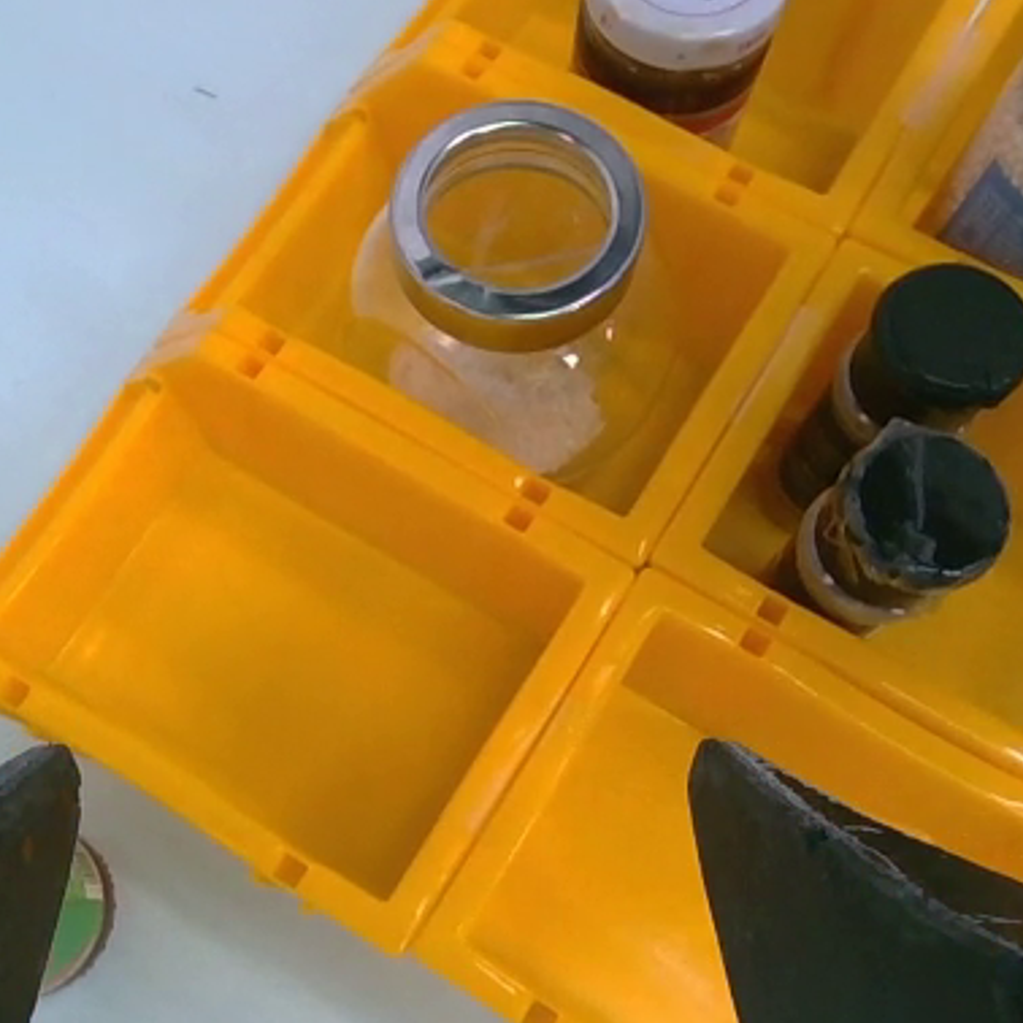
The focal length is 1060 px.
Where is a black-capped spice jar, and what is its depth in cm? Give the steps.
Location: (910, 529)
Edges: (829, 618), (974, 453)
Size in pixels = √((974 - 829)² + (618 - 453)²) = 220 px
True size ≈ 5.4 cm
Distance from the camera = focal length · true size / size in pixels = 1060 · 5.4 / 220 = 26.0 cm
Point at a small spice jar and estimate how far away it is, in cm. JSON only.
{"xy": [945, 347], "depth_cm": 26.6}
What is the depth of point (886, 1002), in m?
0.091
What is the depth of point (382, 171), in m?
0.381
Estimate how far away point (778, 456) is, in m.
0.363
